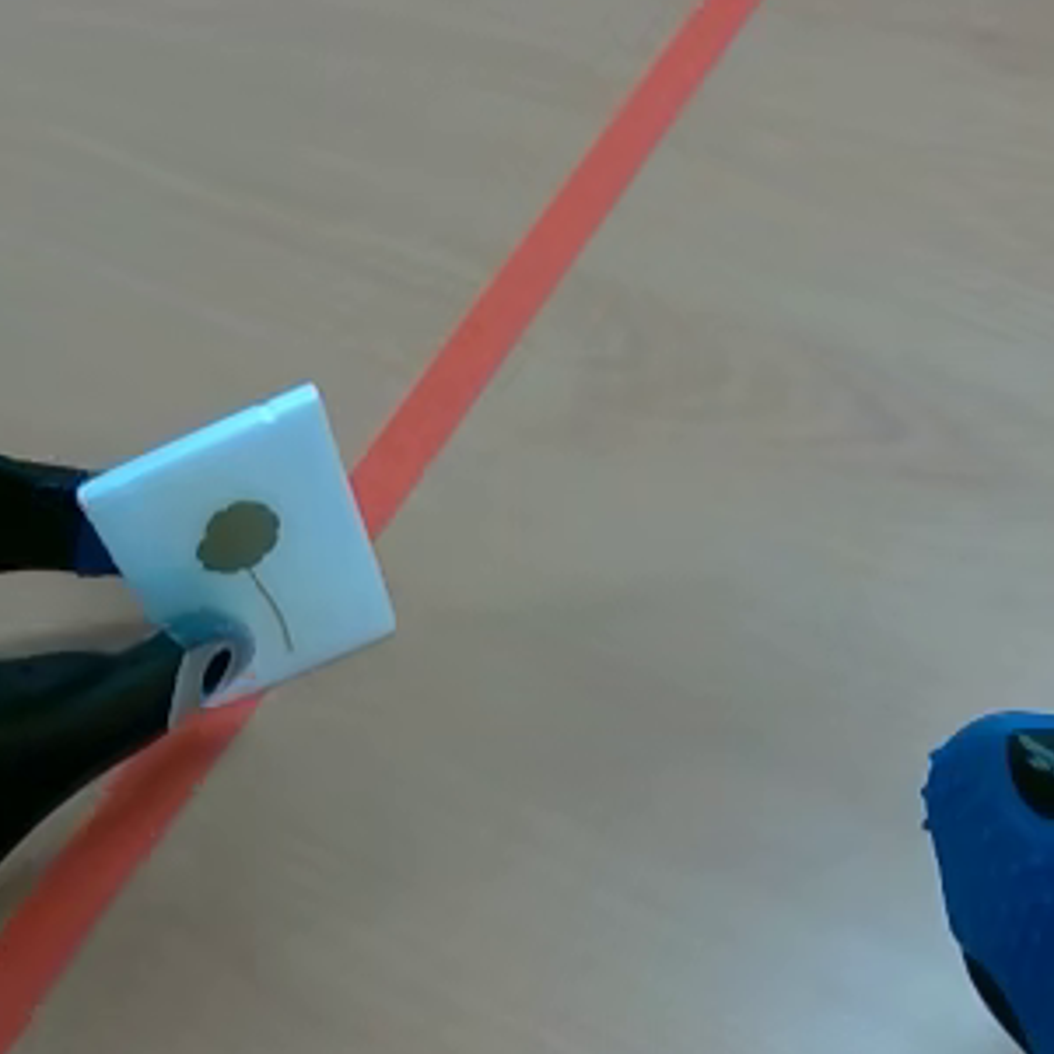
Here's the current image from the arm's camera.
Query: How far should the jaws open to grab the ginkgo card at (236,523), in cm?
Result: About 5.6 cm.
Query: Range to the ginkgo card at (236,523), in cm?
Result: 31.8 cm from the camera.
